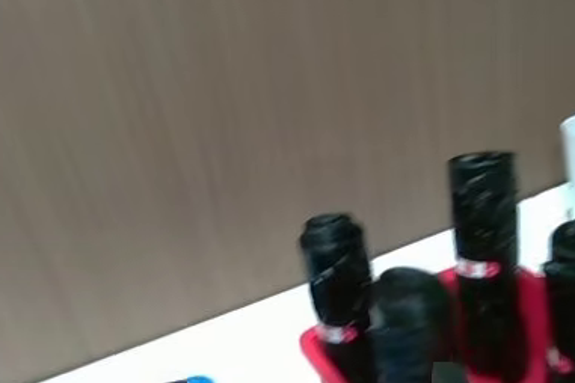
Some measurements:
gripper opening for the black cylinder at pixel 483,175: 4 centimeters
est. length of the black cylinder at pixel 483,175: 16 centimeters
